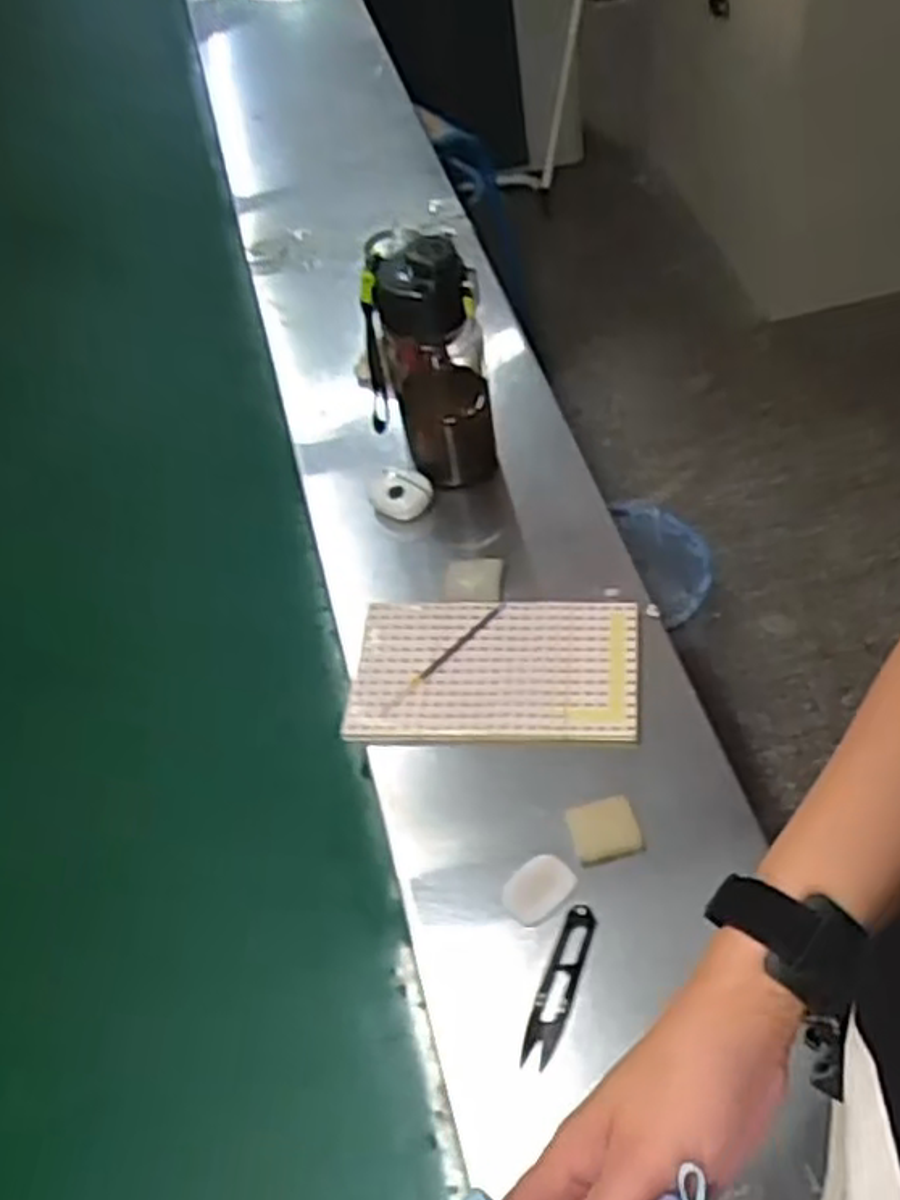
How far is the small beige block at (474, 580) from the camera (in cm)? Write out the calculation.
Opposite edges: (443, 580), (504, 580)
Physical span ≈ 4.8 cm
Span in the image = 504 − 443 = 61 px
Focal length ≈ 1010 px
Distance = focal length × physical span / span in the image = 1010 × 4.8 / 61 = 79.5 cm
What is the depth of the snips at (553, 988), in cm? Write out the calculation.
Opposite edges: (589, 906), (537, 1068)
Physical span ≈ 10.5 cm
Span in the image = √((589 − 537)² + (1068 − 906)²) = 170 px
Distance = focal length × physical span / span in the image = 1010 × 10.5 / 170 = 62.4 cm
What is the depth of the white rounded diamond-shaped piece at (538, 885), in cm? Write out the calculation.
Opposite edges: (509, 917), (565, 862)
Physical span ≈ 5.2 cm
Span in the image = √((565 − 509)² + (917 − 862)²) = 78 px
Distance = focal length × physical span / span in the image = 1010 × 5.2 / 78 = 67.3 cm
